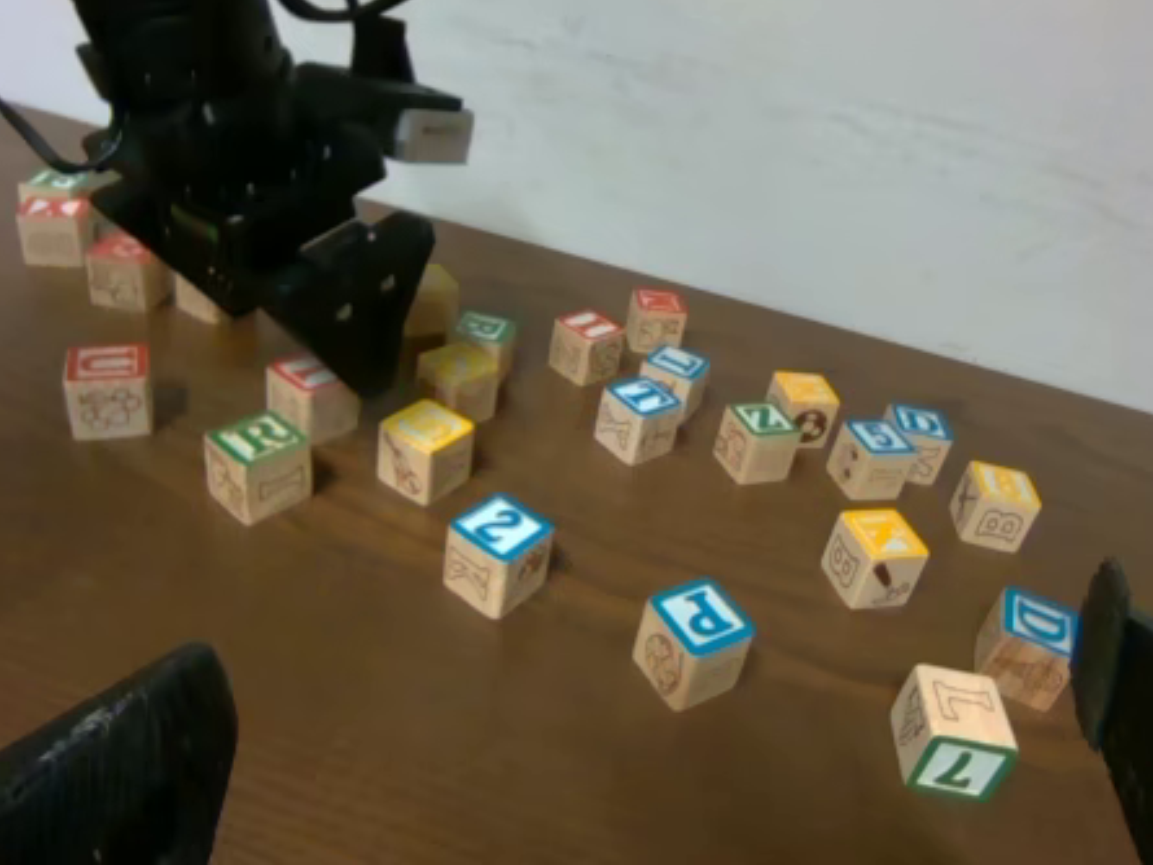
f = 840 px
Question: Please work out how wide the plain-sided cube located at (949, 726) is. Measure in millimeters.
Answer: Best guess: 41 mm.

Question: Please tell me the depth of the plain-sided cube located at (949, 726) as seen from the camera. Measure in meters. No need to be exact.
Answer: Roughly 0.28 m from the viewpoint.

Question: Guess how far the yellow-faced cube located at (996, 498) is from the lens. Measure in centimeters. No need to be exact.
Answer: It's about 41 cm away.

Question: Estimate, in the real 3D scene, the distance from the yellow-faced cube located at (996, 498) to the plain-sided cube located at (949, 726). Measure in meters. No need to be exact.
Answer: Approximately 0.16 m.

